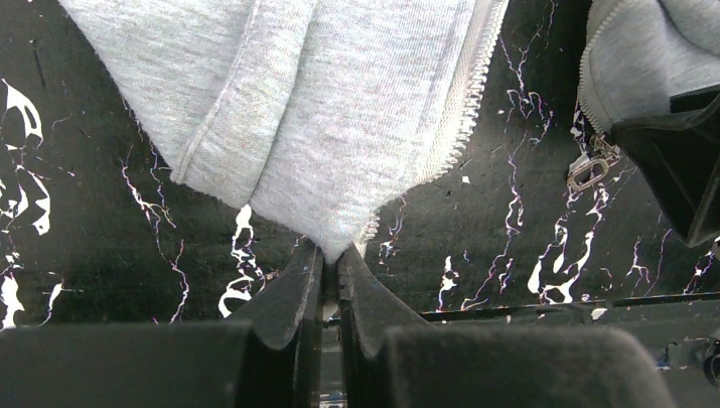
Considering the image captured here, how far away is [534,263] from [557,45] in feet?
0.458

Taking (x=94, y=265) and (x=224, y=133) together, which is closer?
(x=224, y=133)

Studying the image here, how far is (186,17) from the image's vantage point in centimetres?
11.8

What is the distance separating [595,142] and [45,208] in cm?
31.3

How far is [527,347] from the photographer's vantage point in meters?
0.034

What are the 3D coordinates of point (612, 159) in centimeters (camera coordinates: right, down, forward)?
(15.6, -2.7, 27.5)

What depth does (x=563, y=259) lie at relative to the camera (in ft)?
0.991

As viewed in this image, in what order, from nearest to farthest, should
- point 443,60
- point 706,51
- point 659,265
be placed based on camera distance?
point 443,60 → point 706,51 → point 659,265

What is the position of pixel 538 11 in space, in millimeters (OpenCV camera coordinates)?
(92, -100, 227)

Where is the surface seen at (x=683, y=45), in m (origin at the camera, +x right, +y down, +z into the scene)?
(0.177, -0.087, 0.244)

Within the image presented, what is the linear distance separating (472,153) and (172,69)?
179 mm

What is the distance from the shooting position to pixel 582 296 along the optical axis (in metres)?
0.321

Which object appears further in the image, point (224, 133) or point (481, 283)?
point (481, 283)

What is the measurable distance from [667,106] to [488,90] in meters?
0.101

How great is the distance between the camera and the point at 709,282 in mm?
340

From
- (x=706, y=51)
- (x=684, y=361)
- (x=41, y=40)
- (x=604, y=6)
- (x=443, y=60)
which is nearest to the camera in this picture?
(x=443, y=60)

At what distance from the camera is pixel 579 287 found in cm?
31.6

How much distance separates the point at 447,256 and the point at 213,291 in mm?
147

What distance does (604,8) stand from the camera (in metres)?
0.221

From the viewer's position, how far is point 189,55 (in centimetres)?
11.9

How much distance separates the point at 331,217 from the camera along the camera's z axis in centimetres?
12.4

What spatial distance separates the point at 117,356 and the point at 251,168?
91mm
